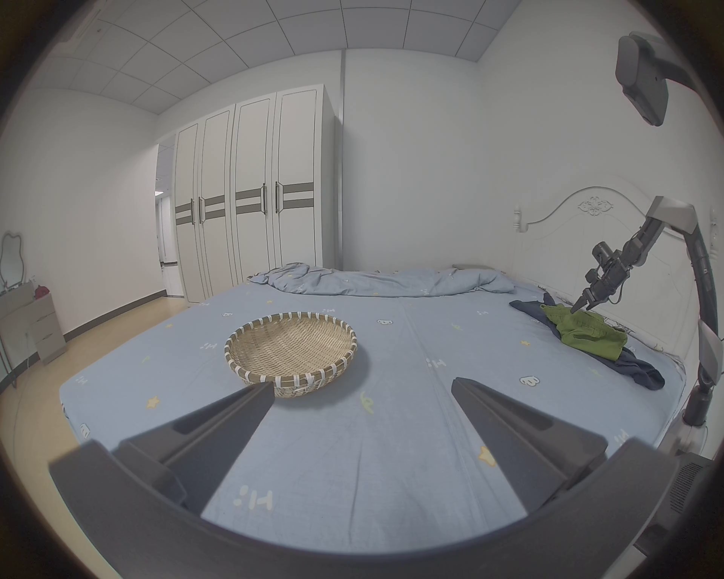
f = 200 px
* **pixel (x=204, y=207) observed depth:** 1324 millimetres.
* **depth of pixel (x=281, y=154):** 1210 millimetres.
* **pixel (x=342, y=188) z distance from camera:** 1738 millimetres.
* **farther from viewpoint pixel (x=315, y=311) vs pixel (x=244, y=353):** Pixel (x=315, y=311).
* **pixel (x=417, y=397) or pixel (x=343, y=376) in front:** Pixel (x=417, y=397).
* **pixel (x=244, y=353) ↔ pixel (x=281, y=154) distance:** 1451 millimetres.
